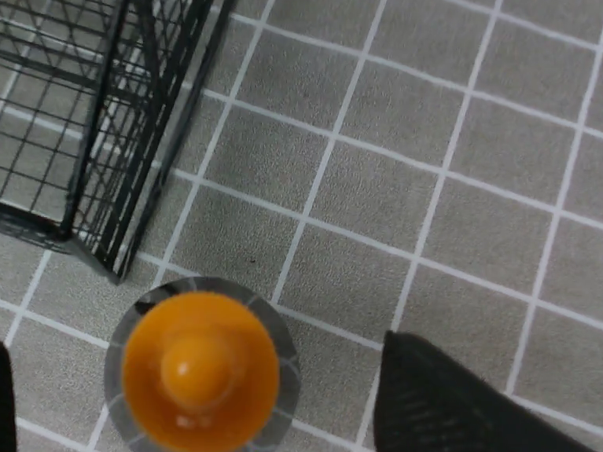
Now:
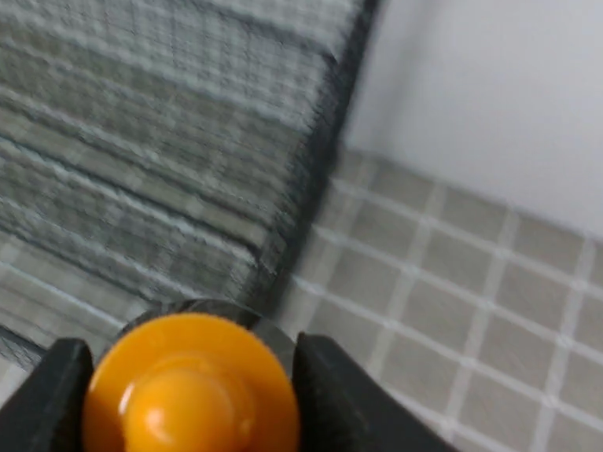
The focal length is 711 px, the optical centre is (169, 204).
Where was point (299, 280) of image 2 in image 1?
[237, 11]
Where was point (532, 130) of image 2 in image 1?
out of view
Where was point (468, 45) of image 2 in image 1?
out of view
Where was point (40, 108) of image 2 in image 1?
out of view
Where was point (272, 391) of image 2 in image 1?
on the gripper
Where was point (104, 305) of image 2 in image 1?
out of view
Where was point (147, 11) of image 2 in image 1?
out of view
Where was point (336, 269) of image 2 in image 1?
out of view
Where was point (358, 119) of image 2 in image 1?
out of view
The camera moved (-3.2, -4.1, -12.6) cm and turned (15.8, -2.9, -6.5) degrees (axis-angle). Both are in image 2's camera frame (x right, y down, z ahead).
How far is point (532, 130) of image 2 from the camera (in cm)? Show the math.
Match in image 1: out of view, so can't triangulate
Estimated depth ≈ 42.8 cm
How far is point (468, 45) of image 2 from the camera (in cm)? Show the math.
Match in image 1: out of view, so can't triangulate
Estimated depth ≈ 40.0 cm
